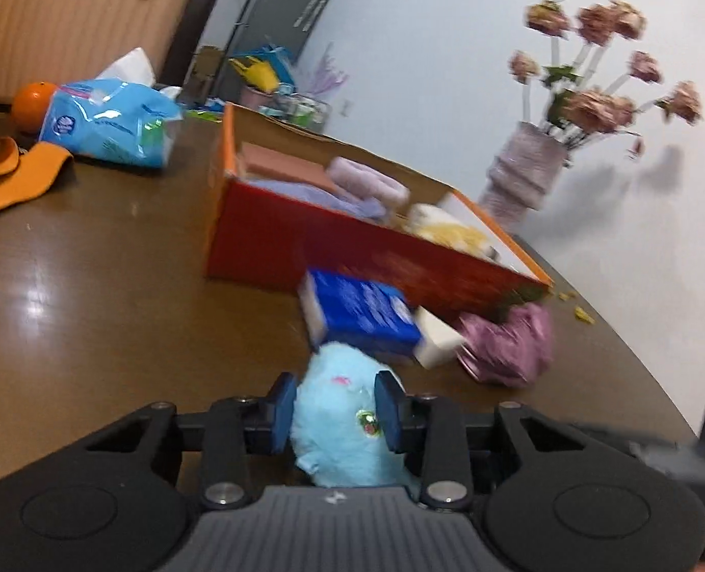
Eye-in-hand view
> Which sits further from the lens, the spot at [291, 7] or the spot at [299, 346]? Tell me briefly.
the spot at [291, 7]
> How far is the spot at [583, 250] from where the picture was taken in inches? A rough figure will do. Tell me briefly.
Depth: 30 in.
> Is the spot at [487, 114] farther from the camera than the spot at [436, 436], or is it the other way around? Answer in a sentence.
It's the spot at [487, 114].
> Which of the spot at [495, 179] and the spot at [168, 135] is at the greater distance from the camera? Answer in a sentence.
The spot at [495, 179] lies farther out.
